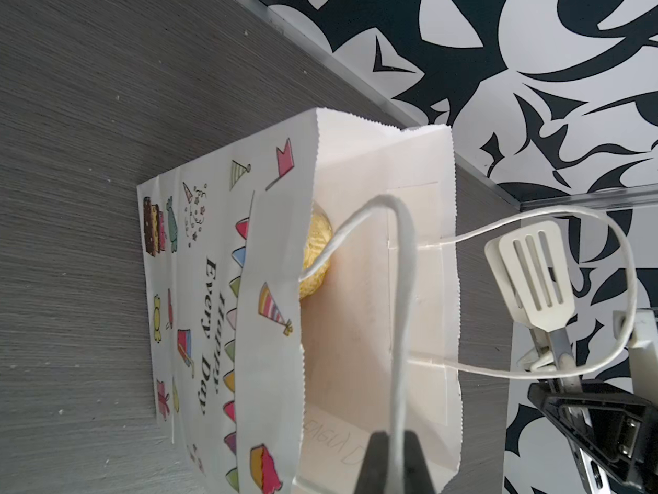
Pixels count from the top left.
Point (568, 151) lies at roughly 0.635 m from the camera.
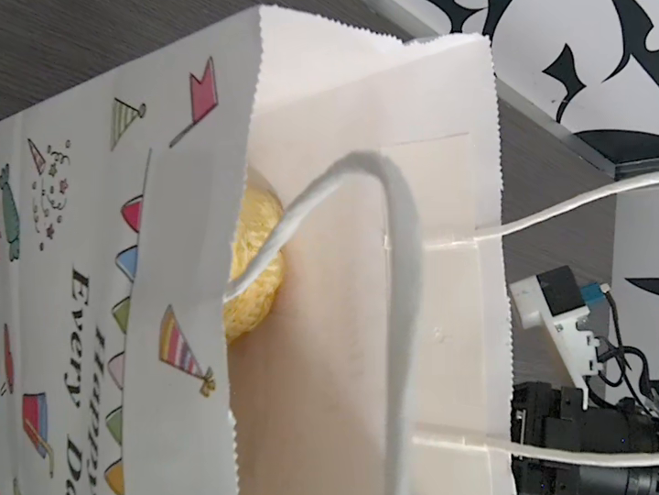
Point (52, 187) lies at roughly 0.247 m from the camera.
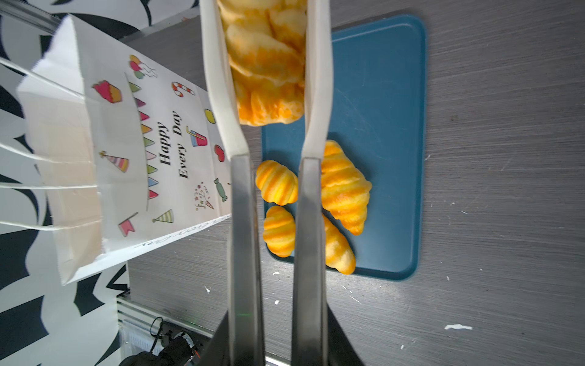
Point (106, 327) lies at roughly 0.656 m from the camera.
